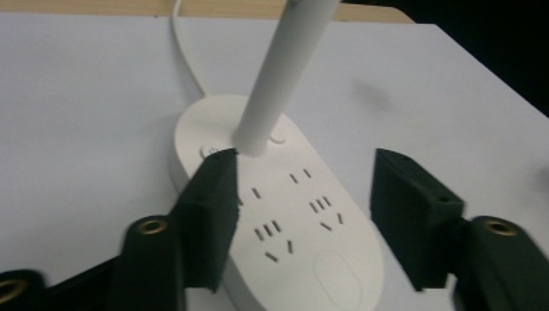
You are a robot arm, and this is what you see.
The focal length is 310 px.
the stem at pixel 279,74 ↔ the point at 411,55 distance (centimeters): 41.6
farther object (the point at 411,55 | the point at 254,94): point at 411,55
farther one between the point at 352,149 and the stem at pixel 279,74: point at 352,149
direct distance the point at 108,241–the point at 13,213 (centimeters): 5.1
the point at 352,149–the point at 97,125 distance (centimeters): 21.9
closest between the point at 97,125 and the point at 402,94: point at 97,125
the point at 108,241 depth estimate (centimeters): 17.4
